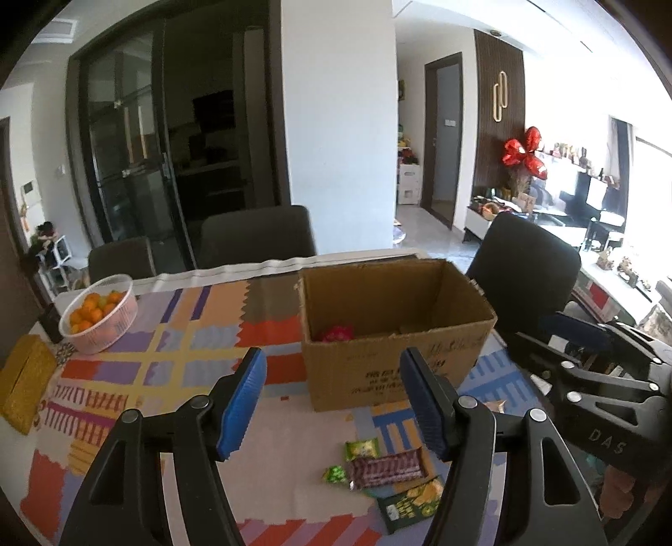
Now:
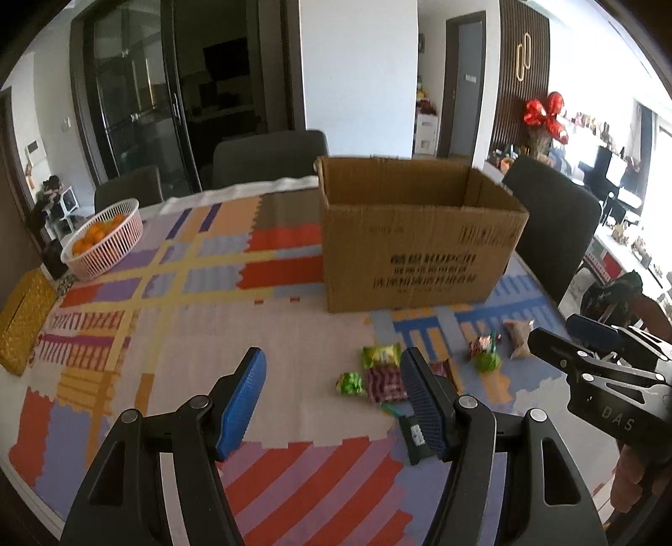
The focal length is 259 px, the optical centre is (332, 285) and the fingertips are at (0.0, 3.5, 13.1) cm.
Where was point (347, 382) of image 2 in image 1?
[332, 475]
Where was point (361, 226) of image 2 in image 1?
[338, 355]
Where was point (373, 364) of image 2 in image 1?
[354, 457]
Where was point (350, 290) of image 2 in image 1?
[332, 397]
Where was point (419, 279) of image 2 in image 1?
[393, 384]
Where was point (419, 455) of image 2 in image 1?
[395, 526]
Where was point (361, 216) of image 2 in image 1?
[337, 349]
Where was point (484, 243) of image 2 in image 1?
[453, 349]
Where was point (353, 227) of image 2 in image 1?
[331, 356]
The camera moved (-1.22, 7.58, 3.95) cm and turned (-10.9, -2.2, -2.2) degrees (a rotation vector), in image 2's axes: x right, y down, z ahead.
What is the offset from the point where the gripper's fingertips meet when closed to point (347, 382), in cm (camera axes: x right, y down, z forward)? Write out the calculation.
Same point in image 1: (332, 475)
Lens distortion: too large to triangulate
Depth ≈ 23.4 cm
Right of the camera ≈ 1.4 cm
Down from the camera ≈ 9.3 cm
From the fingertips = (right, down, depth) - fingertips = (1.4, 9.3, 23.4) - (0.0, 3.5, 13.1) = (1.4, 5.8, 10.3) cm
If I closed now, would that point be between the fingertips? no
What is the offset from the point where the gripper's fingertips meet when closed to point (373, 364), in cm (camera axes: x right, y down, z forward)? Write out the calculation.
Same point in image 1: (354, 457)
Lens distortion: too large to triangulate
Depth ≈ 26.0 cm
Right of the camera ≈ 4.2 cm
Down from the camera ≈ 8.3 cm
From the fingertips = (right, down, depth) - fingertips = (4.2, 8.3, 26.0) - (0.0, 3.5, 13.1) = (4.2, 4.8, 12.9) cm
If I closed now, would that point be between the fingertips? no
